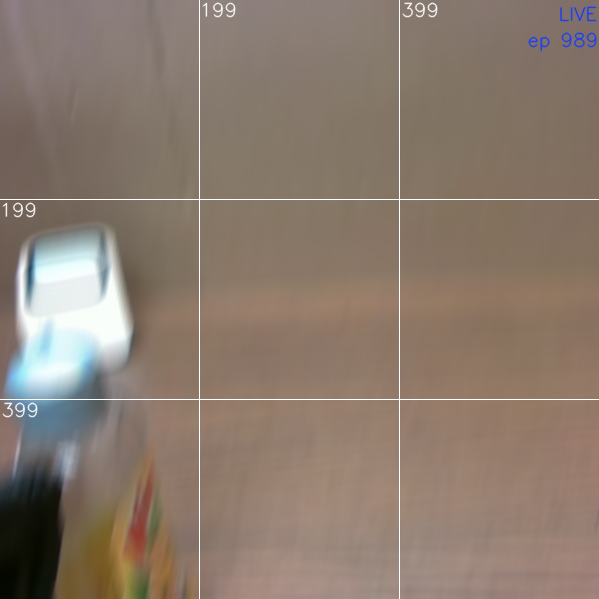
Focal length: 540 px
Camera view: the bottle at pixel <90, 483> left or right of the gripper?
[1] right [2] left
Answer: [2] left
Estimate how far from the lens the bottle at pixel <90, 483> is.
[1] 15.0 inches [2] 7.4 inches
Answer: [2] 7.4 inches
